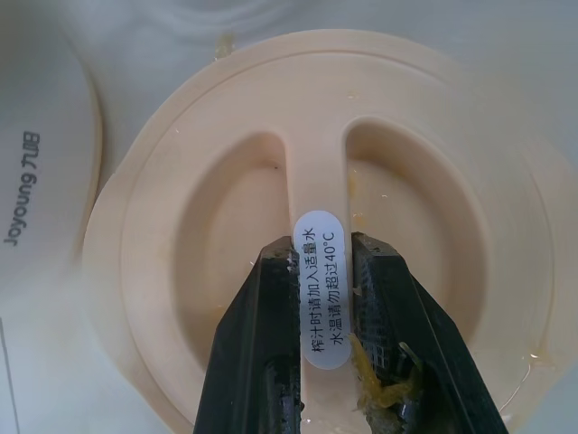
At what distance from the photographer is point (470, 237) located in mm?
100

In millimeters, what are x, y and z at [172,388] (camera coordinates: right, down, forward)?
(-33, 50, 104)

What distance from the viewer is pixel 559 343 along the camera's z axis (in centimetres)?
9.2

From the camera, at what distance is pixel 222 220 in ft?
0.382

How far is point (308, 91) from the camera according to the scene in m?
0.104

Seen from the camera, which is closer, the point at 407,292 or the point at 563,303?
the point at 407,292

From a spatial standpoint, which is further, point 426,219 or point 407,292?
point 426,219

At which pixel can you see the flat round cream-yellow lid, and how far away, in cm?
(316, 217), 9.0 cm

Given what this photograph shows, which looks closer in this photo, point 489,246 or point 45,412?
point 489,246

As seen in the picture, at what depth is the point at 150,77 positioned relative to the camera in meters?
0.138

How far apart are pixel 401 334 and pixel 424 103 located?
0.068 m

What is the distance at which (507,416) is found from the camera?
0.305 ft

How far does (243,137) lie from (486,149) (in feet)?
0.226

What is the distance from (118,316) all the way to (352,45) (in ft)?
0.349

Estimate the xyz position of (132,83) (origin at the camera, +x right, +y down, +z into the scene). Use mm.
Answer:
(-60, -52, 140)

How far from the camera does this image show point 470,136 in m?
0.100

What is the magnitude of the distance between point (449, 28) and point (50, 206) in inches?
5.95

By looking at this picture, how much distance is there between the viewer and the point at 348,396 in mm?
88
